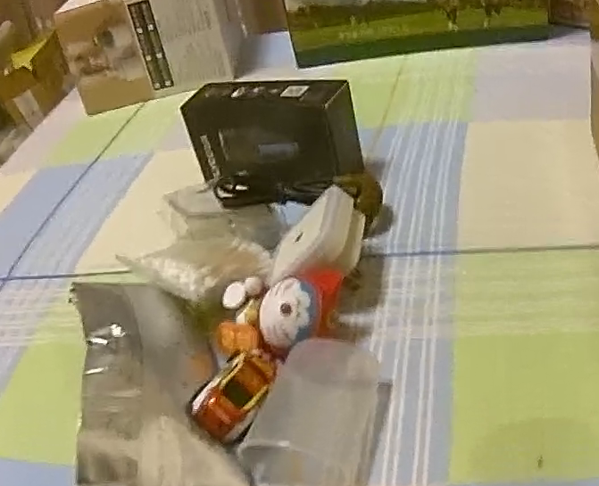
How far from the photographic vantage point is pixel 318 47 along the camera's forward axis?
0.709m

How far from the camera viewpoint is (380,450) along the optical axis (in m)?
0.317

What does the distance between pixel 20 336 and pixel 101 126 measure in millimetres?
334

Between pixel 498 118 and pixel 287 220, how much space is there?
0.217 meters

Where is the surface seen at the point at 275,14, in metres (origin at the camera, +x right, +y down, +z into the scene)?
(-0.074, -0.595, 1.669)

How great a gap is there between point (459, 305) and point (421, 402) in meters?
0.076

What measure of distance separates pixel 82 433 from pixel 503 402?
20.9 cm

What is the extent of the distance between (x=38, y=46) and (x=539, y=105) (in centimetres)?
102.7

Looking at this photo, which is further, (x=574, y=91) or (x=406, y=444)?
(x=574, y=91)

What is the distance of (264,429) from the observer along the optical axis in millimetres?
308

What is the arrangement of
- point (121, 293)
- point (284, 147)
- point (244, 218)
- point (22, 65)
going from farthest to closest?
1. point (22, 65)
2. point (284, 147)
3. point (244, 218)
4. point (121, 293)

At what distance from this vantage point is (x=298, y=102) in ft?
1.548

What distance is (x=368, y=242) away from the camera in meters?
0.456

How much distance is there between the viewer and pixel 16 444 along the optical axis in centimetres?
37.8

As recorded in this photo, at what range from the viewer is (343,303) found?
1.352ft

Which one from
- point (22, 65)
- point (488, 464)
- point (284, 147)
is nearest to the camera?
point (488, 464)

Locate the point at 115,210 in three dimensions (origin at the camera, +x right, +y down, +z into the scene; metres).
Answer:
(-0.162, -0.032, 0.573)

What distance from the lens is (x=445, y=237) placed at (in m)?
0.441

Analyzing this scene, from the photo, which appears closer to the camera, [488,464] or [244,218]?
[488,464]

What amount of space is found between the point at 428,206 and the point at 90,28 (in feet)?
1.486

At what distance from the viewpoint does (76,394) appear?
15.78 inches

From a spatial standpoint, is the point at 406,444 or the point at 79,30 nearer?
the point at 406,444

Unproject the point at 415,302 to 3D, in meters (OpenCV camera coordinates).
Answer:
(0.070, 0.036, 0.398)
